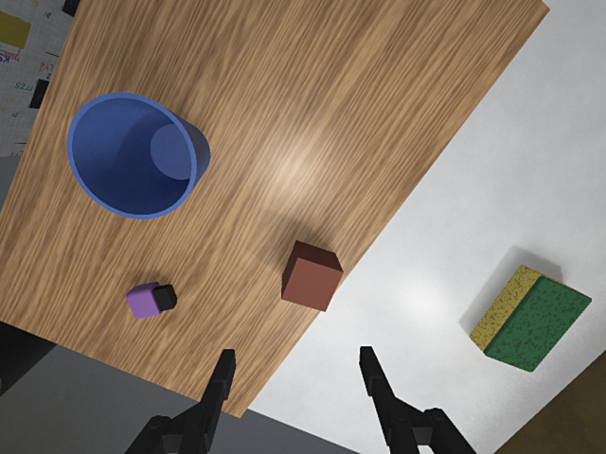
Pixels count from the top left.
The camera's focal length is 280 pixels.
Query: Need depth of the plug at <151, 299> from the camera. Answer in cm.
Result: 27.4 cm
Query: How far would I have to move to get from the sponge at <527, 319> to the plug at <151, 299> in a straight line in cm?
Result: 38.0 cm
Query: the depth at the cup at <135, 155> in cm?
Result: 22.9 cm
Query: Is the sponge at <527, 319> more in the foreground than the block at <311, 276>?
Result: no
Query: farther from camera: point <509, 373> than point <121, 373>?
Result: no
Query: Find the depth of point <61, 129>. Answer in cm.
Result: 24.2 cm
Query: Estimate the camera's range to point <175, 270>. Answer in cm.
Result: 28.8 cm
